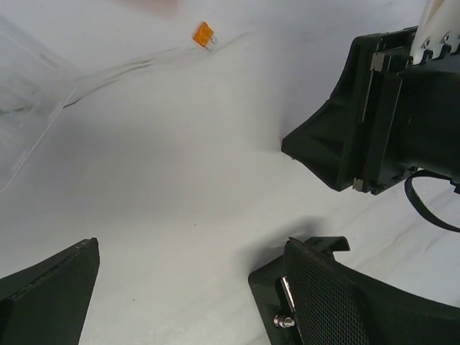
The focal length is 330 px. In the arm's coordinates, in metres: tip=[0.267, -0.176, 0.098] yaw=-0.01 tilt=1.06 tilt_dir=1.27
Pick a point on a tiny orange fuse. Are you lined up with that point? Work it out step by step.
Tiny orange fuse: pixel (204, 37)
Spot straight below the gripper: (124, 241)
Offset right in the image ≈ 0.062 m
Offset up in the image ≈ 0.167 m
Image right, in the arm's axes = (cos(yaw), sin(yaw)) = (cos(-0.01), sin(-0.01)) = (1.000, -0.010)
Image up, in the arm's axes = (-sin(yaw), cos(yaw)) = (0.010, 1.000)
Move = offset right · image right + offset up · image up = 0.062 · (1.000, -0.010) + 0.167 · (0.010, 1.000) = (0.064, 0.166) m
New position = tip + move = (0.267, -0.176) + (0.064, 0.166) = (0.331, -0.010) m
Distance to move = √(0.064² + 0.166²) = 0.178 m
Lined up (within 0.02 m)? 0.178 ≥ 0.02, so no
